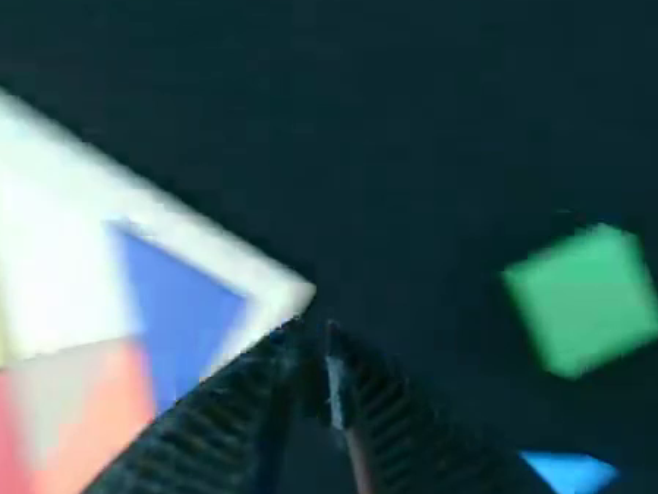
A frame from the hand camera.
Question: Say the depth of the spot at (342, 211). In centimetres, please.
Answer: About 20.0 centimetres

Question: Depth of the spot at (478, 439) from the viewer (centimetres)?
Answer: About 9.8 centimetres

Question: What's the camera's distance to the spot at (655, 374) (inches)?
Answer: About 8.2 inches

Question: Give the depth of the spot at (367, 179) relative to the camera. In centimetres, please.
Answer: About 20.0 centimetres

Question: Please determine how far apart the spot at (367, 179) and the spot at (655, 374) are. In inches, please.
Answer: About 4.4 inches

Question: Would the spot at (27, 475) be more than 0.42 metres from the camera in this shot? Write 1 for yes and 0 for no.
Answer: 0

